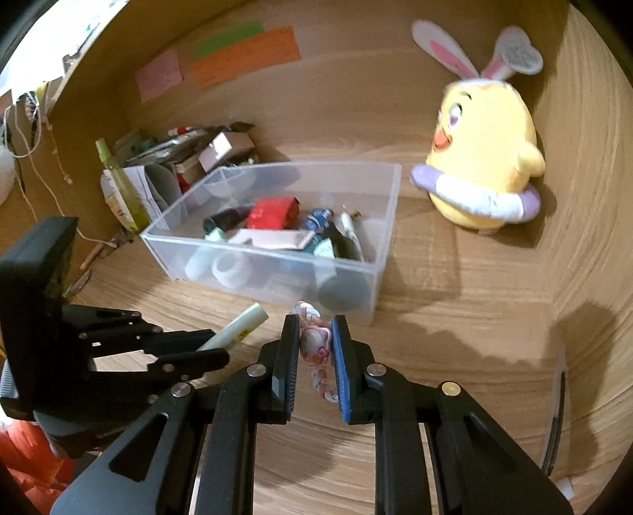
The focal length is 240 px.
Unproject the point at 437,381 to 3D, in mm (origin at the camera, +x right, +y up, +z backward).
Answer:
(91, -86, -146)

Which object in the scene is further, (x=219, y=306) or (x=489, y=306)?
(x=219, y=306)

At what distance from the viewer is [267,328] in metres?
0.21

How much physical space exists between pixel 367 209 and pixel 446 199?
0.364ft

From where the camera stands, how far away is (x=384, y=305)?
0.20m

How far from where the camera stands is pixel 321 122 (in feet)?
1.12

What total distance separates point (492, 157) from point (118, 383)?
0.32 m

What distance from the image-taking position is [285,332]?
0.10 meters

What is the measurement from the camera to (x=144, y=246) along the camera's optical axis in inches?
14.55

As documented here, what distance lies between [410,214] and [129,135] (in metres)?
0.60

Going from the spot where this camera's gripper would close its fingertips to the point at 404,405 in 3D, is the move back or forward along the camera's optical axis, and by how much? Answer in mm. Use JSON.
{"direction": "back", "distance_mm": 70}

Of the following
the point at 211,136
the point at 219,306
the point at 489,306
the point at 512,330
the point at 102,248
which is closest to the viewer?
the point at 512,330

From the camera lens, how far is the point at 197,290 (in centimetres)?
26.1

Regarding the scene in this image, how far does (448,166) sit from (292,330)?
0.21 metres

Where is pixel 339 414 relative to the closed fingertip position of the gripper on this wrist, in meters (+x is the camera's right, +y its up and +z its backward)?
(0.018, -0.068, -0.016)

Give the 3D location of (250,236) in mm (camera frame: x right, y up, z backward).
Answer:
(-70, 30, -271)

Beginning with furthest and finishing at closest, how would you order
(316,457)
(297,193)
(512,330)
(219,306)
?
(297,193) → (219,306) → (512,330) → (316,457)

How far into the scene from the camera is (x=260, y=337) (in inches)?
8.02

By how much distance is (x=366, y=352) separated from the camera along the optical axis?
0.09m

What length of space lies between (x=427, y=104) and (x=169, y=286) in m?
0.43

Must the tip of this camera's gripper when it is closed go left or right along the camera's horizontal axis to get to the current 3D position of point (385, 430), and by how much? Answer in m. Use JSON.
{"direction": "right", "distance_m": 0.018}

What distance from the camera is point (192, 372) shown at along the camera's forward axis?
0.13 m

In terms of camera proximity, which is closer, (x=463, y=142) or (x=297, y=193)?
(x=463, y=142)

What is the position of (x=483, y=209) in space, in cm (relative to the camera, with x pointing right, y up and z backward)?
(14.8, 4.6, -17.0)

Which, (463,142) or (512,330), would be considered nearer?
(512,330)

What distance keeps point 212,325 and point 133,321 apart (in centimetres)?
8.4

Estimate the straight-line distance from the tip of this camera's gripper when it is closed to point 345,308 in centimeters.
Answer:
6.1
